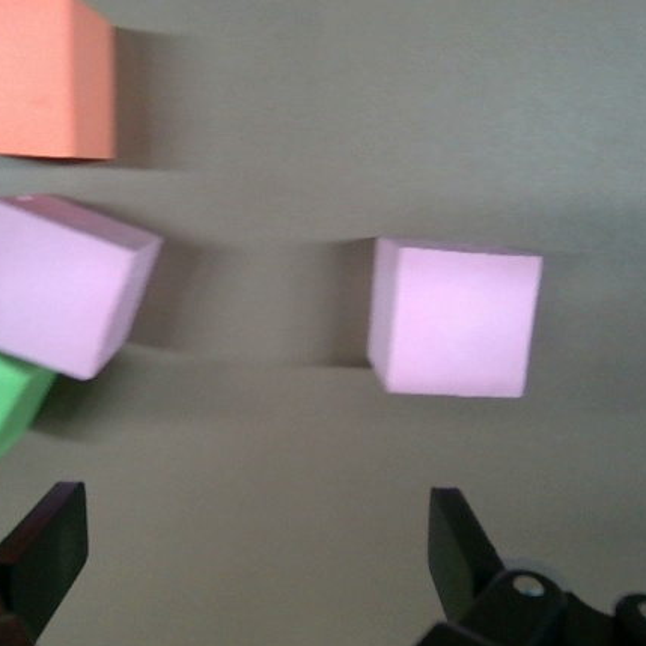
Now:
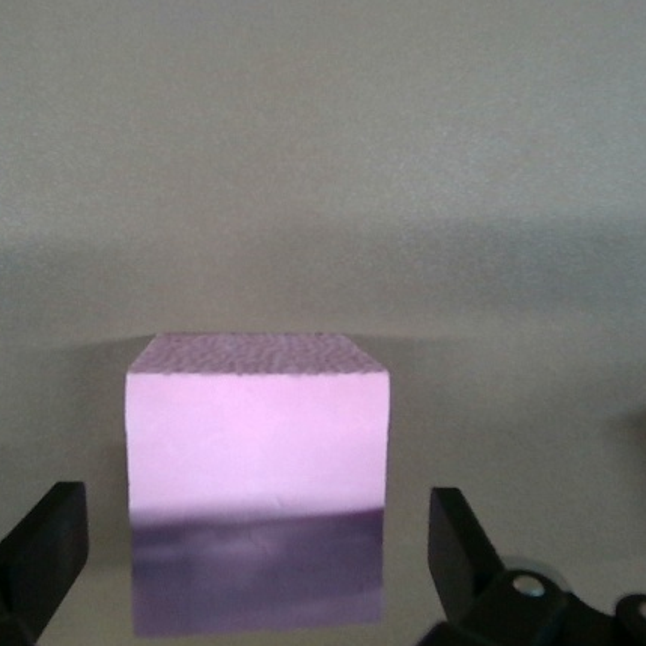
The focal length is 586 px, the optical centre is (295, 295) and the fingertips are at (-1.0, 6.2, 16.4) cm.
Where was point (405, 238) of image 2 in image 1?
[539, 185]
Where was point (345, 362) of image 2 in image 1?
[514, 251]
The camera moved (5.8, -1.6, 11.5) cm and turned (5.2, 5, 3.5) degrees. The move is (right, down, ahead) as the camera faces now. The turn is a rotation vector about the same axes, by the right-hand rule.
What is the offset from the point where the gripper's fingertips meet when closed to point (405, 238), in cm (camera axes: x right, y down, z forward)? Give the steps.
Match in image 1: (539, 185)
Lens distortion: small
Corrected for the turn = (539, 185) rotated by (-5.2, -5, -3.5) degrees = (473, 229)
Shift in x = 473 - 405 = 68 px
Pixels from centre = 473 - 295 = 178 px
Depth = (focal length * move right - pixels from centre * move ahead) / shift = (586 * 5.8 - 178 * 11.5) / 68 = (3398.8 - 2047) / 68 = 1351.8 / 68 = 19.9 cm
Right of the camera = (x - centre x) * depth / focal length = (405 - 295) * 19.9 / 586 = 3.7 cm
Down from the camera = (y - centre y) * depth / focal length = (238 - 295) * 19.9 / 586 = -1.9 cm
From the fingertips = (right, down, depth) - fingertips = (3.7, -1.9, 19.9) - (-1.0, 6.2, 16.4) = (4.7, -8.1, 3.5) cm
Is that point where the fingertips would close? no
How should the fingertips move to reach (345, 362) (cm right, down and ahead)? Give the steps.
Match in image 1: (514, 251)
Lens distortion: small
Corrected for the turn = (514, 251) rotated by (-5.2, -5, -3.5) degrees = (455, 293)
Shift in x = 455 - 345 = 110 px
Pixels from centre = 455 - 295 = 160 px
Depth = (focal length * move right - pixels from centre * move ahead) / shift = (586 * 5.8 - 160 * 11.5) / 110 = (3398.8 - 1840) / 110 = 1558.8 / 110 = 14.2 cm
Right of the camera = (x - centre x) * depth / focal length = (345 - 295) * 14.2 / 586 = 1.2 cm
Down from the camera = (y - centre y) * depth / focal length = (362 - 295) * 14.2 / 586 = 1.6 cm
From the fingertips = (right, down, depth) - fingertips = (1.2, 1.6, 14.2) - (-1.0, 6.2, 16.4) = (2.2, -4.6, -2.2) cm
Is that point where the fingertips would close? no
